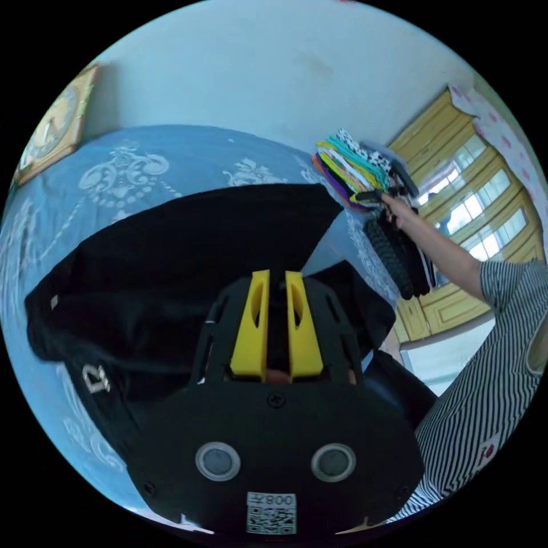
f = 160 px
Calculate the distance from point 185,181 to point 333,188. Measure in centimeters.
80.1 cm
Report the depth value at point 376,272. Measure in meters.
0.632 m
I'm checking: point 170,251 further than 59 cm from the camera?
no
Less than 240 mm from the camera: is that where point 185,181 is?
no
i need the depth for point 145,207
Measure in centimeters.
26.1 cm
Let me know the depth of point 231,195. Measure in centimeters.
38.4 cm
